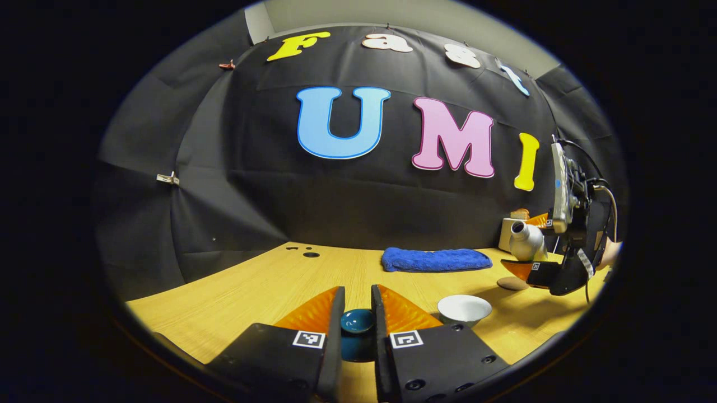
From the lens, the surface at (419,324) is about 6.5 cm away.
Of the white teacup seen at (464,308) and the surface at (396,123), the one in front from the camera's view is the white teacup seen at (464,308).
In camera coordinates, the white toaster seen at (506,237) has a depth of 55.0 cm.
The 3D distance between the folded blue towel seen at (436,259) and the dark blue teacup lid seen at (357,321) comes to 43.9 cm.
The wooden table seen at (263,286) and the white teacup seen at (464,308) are 33.6 cm apart.
